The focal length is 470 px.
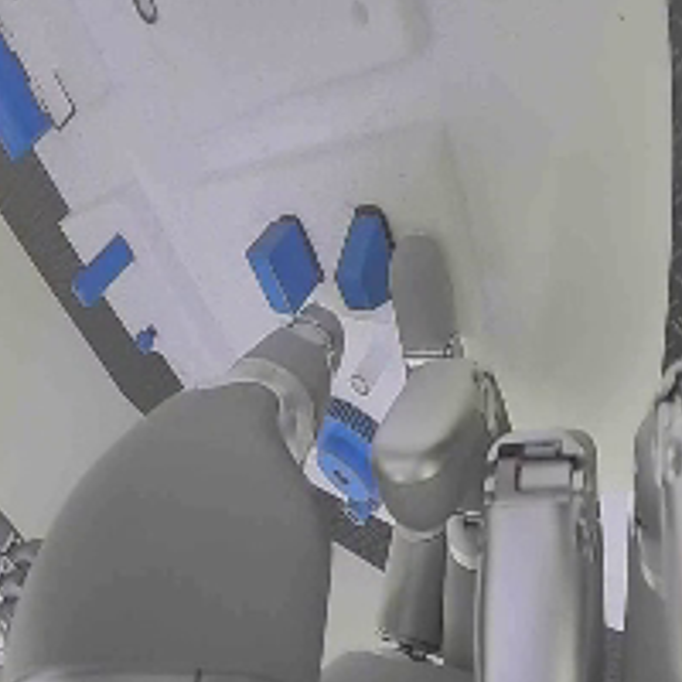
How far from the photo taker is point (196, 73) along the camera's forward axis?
137mm

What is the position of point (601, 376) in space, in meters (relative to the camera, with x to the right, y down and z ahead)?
(0.073, 0.007, 0.118)

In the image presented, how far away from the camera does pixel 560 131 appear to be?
0.289ft

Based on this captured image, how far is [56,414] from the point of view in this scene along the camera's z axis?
1250mm

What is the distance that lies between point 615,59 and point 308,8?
6.8cm

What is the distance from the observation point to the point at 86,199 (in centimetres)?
28.8

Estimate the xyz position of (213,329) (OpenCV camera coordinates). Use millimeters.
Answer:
(-73, -6, 260)

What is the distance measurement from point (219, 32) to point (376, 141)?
0.053m

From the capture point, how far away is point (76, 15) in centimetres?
16.2

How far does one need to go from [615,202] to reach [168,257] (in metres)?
0.213

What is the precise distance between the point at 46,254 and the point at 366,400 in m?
0.505

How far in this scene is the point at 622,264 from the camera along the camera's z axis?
96 mm

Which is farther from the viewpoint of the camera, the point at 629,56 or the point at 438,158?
the point at 438,158

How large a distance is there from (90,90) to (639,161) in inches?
7.98

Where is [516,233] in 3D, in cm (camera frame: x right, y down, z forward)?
(4.3, -2.2, 11.0)

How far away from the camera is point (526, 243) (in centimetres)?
10.9

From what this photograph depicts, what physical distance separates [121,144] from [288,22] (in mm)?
141

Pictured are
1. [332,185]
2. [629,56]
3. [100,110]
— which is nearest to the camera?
[629,56]

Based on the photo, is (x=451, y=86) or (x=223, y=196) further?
(x=223, y=196)

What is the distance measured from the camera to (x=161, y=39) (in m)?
0.137

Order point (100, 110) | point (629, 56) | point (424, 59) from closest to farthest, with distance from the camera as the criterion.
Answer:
1. point (629, 56)
2. point (424, 59)
3. point (100, 110)

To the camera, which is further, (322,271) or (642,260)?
(322,271)

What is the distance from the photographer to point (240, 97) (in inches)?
5.18
